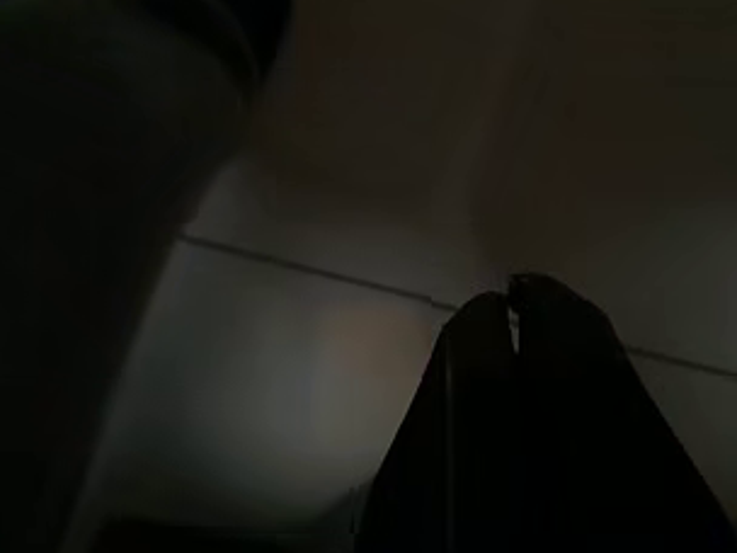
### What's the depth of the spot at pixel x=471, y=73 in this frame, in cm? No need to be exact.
59

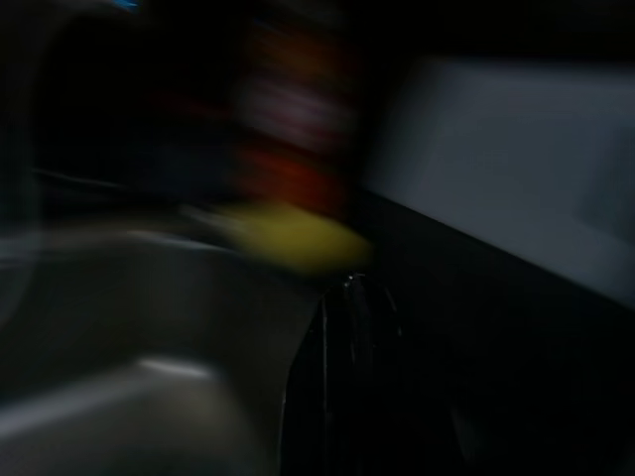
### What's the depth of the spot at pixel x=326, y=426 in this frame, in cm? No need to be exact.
7

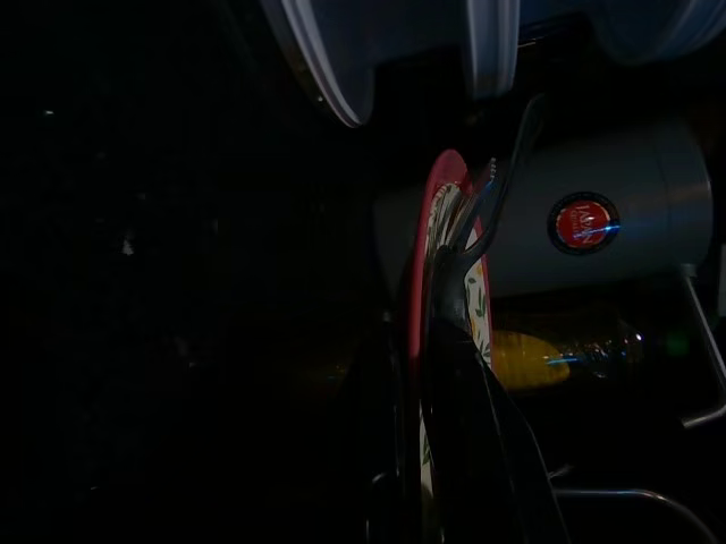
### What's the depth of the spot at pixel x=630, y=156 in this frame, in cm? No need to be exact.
35

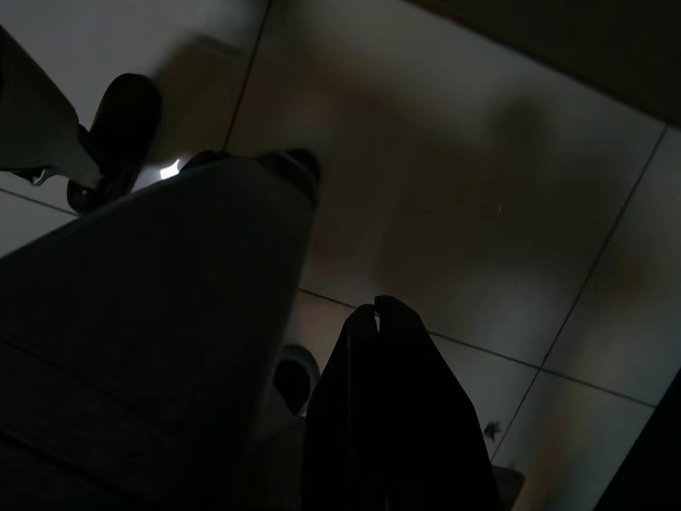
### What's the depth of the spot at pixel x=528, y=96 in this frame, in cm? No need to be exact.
55

